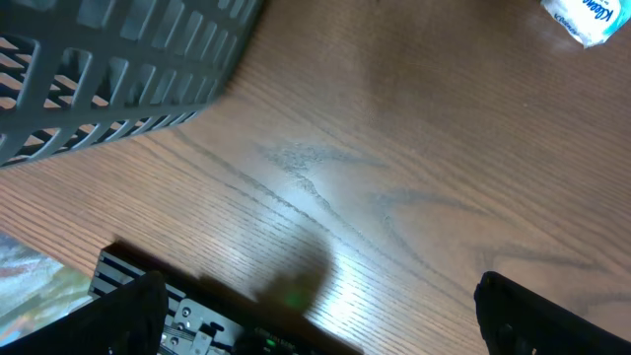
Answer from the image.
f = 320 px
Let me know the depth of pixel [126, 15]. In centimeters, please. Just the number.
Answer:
13.9
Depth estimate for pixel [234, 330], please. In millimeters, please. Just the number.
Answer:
324
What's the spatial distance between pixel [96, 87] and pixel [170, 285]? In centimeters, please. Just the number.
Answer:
24.8
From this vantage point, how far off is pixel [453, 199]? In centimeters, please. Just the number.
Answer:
29.8
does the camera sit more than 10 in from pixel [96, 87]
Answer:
No
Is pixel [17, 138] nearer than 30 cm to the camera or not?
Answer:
Yes
